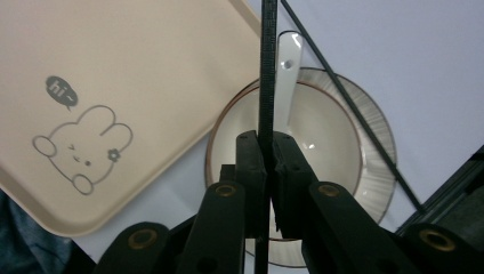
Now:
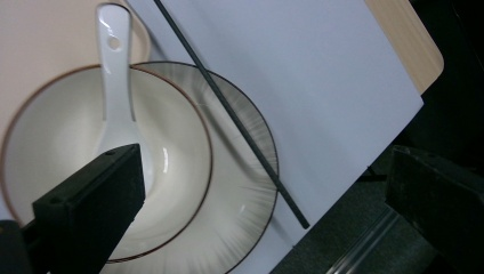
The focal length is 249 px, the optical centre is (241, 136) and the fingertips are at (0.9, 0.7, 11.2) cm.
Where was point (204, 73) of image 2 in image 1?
[334, 75]
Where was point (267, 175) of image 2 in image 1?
[385, 165]
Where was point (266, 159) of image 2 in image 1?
[385, 151]
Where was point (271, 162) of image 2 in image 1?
[389, 154]
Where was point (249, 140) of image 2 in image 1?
[367, 134]
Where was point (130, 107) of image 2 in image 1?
[289, 115]
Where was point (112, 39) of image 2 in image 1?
[288, 61]
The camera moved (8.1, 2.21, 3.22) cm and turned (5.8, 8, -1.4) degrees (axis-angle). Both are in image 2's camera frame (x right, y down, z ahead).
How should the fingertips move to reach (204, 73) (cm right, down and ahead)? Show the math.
Match in image 1: (334, 75)
Lens distortion: small
Without the rotation = (334, 75) rotated by (-5.8, -8, 1.4) degrees = (296, 105)
Shift in x = 296 - 204 = 92 px
Pixels from centre = 296 - 241 = 55 px
Depth = (focal length · move right - pixels from centre · move ahead) / shift = (249 · 8.1 - 55 · 3.22) / 92 = (2016.9 - 177.1) / 92 = 1839.8 / 92 = 20.0 cm
Right of the camera = (x - centre x) · depth / focal length = (204 - 241) · 20.0 / 249 = -3.0 cm
Down from the camera = (y - centre y) · depth / focal length = (73 - 136) · 20.0 / 249 = -5.1 cm
From the fingertips = (right, down, depth) - fingertips = (-3.0, -5.1, 20.0) - (0.9, 0.7, 11.2) = (-3.9, -5.8, 8.8) cm
Would closing now pinch that exact spot? no
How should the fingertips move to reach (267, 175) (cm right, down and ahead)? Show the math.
Match in image 1: (385, 165)
Lens distortion: small
Without the rotation = (385, 165) rotated by (-5.8, -8, 1.4) degrees = (343, 191)
Shift in x = 343 - 267 = 76 px
Pixels from centre = 343 - 241 = 102 px
Depth = (focal length · move right - pixels from centre · move ahead) / shift = (249 · 8.1 - 102 · 3.22) / 76 = (2016.9 - 328.44) / 76 = 1688.46 / 76 = 22.2 cm
Right of the camera = (x - centre x) · depth / focal length = (267 - 241) · 22.2 / 249 = 2.3 cm
Down from the camera = (y - centre y) · depth / focal length = (175 - 136) · 22.2 / 249 = 3.5 cm
From the fingertips = (right, down, depth) - fingertips = (2.3, 3.5, 22.2) - (0.9, 0.7, 11.2) = (1.4, 2.8, 11.0) cm
Would closing now pinch that exact spot? no
